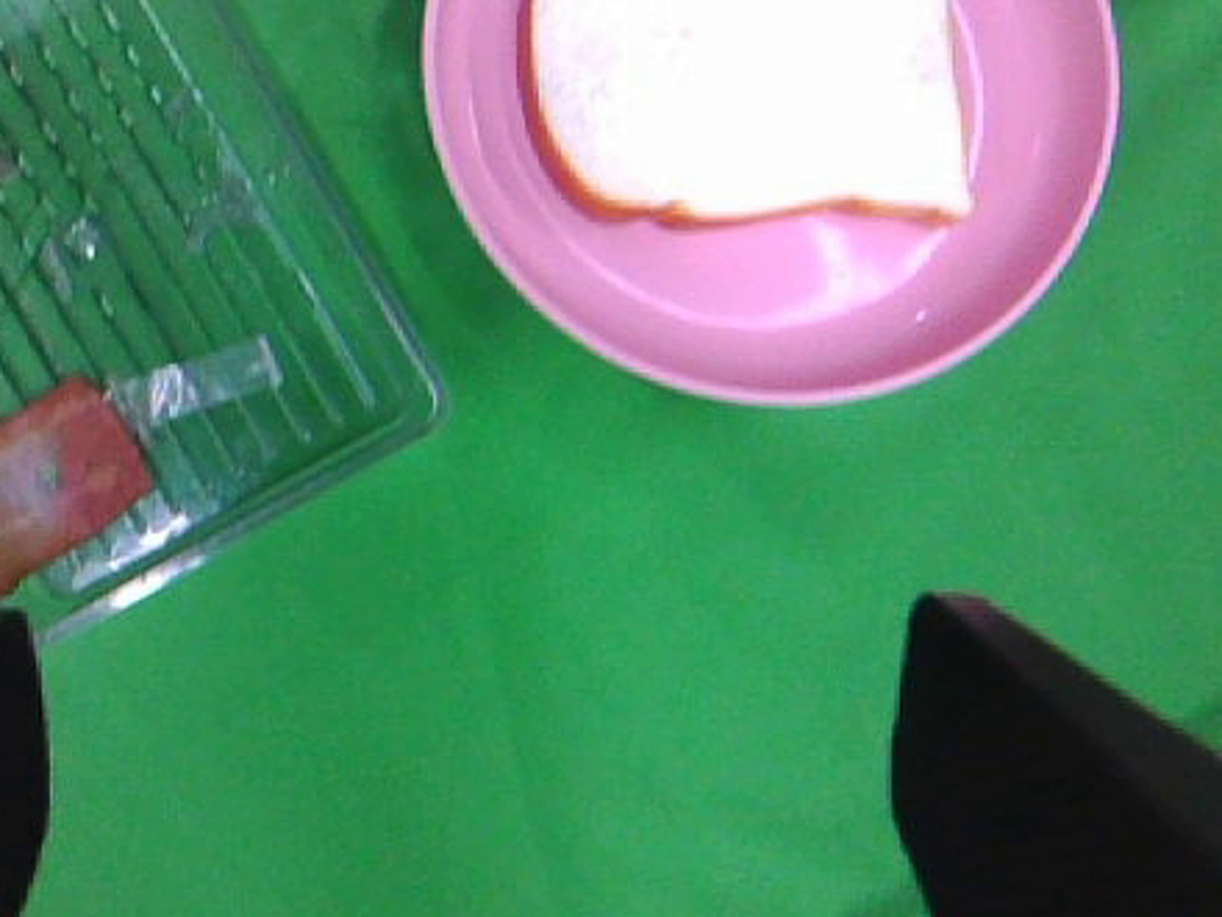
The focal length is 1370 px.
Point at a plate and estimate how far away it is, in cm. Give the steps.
Location: (795, 309)
Edge pixels: (426, 69), (1117, 69)
Apparent span = 1117 - 426 = 691 px
Real span ≈ 20.9 cm
Distance from the camera = focal length * real span / apparent span = 1370 * 20.9 / 691 = 41.4 cm
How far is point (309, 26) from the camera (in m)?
0.42
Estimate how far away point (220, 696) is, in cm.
40.4
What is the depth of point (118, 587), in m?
0.40
